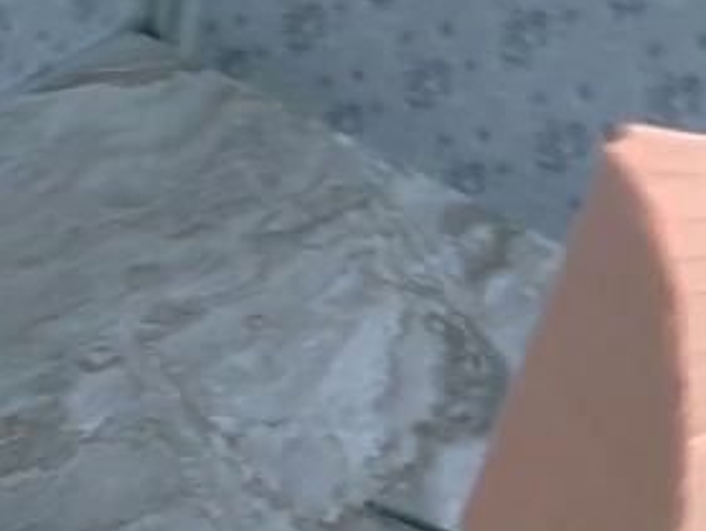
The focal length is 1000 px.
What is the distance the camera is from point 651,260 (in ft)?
0.278

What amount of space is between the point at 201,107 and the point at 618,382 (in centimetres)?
72.6

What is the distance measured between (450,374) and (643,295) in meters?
0.542

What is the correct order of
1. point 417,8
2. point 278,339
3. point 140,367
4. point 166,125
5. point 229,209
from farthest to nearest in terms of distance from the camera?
point 417,8, point 166,125, point 229,209, point 278,339, point 140,367

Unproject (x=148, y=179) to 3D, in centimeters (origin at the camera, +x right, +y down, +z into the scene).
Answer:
(-14.4, -6.0, 70.1)

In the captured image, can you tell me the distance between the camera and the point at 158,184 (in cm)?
69.8

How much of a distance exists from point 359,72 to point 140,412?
1.379 ft

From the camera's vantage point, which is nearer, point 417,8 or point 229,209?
point 229,209

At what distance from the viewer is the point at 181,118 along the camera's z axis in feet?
2.524

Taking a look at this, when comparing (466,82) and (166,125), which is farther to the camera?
(466,82)

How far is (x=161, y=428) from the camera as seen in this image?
52.9 centimetres

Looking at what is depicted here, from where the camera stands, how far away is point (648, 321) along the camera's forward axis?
87 millimetres

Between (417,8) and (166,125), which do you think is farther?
(417,8)

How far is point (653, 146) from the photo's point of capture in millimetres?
84

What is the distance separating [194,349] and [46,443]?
0.114 meters

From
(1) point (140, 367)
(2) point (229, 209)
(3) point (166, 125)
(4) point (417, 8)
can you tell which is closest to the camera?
(1) point (140, 367)

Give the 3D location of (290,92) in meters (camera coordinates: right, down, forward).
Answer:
(-0.057, -0.149, 0.898)

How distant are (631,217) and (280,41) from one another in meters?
0.824

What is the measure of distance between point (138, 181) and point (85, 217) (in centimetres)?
5.8

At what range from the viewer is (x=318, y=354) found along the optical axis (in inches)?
23.90

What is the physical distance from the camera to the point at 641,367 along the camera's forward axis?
8.9 cm

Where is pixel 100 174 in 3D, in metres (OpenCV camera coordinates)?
(-0.177, -0.064, 0.692)

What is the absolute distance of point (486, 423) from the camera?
0.599 meters
